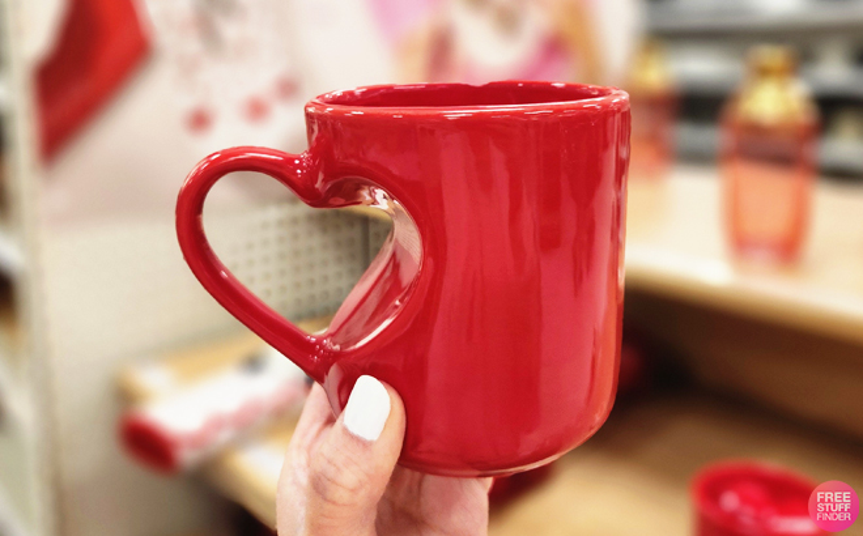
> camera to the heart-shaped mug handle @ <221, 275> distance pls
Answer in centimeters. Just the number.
32.0
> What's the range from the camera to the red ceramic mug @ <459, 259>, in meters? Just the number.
0.299
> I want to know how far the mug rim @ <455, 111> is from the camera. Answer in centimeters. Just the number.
29.1
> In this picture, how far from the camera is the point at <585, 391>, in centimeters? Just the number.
31.9
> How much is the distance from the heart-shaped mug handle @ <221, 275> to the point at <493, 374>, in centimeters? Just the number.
8.2
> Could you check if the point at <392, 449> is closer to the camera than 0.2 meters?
No
